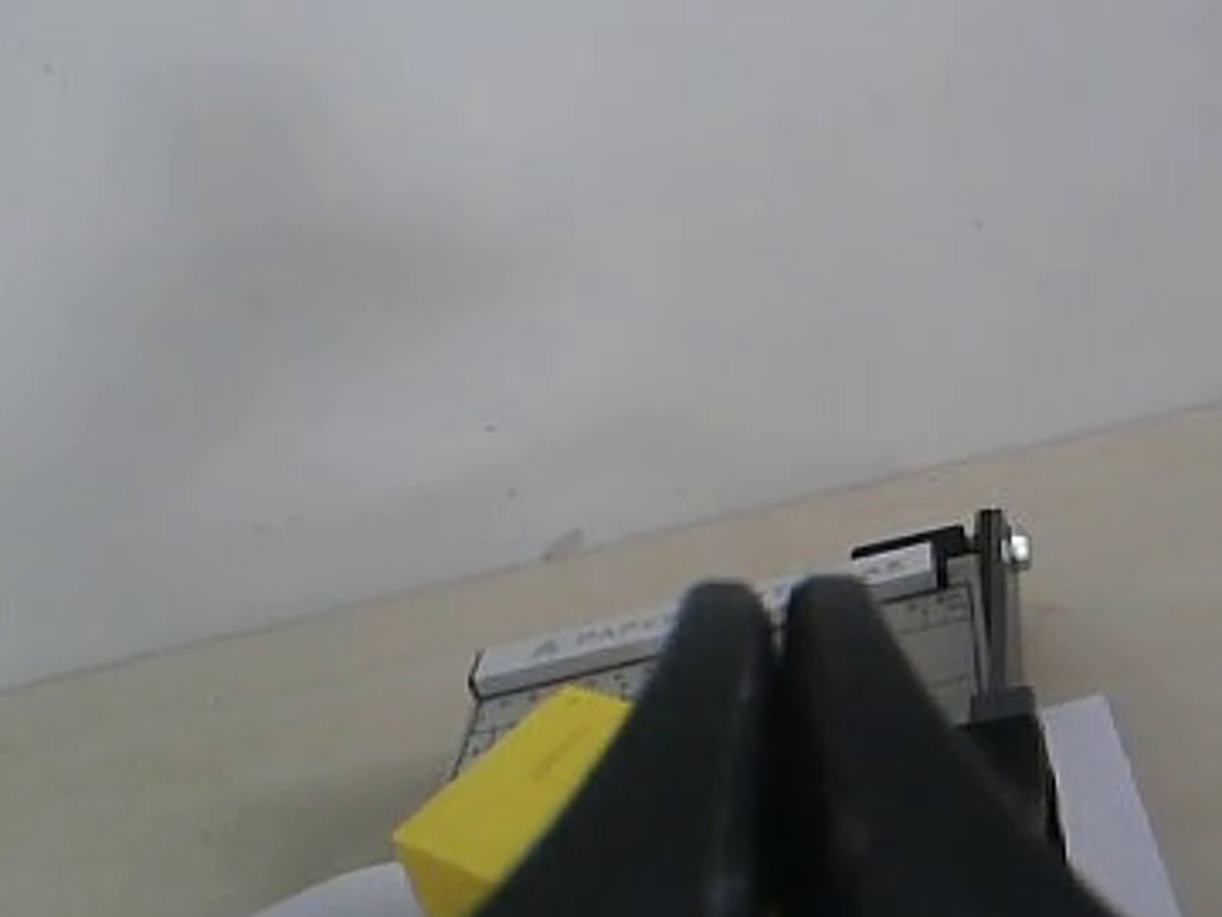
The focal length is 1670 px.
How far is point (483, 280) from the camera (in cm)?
68.6
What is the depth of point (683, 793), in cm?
8.6
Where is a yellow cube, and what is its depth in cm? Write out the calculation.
Pixel: (476, 830)
Edges: (415, 893), (599, 694)
Span in the image = √((599 - 415)² + (893 - 694)²) = 271 px
Real span ≈ 6.4 cm
Distance = focal length · real span / span in the image = 1670 · 6.4 / 271 = 39.4 cm
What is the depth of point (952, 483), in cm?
68.7
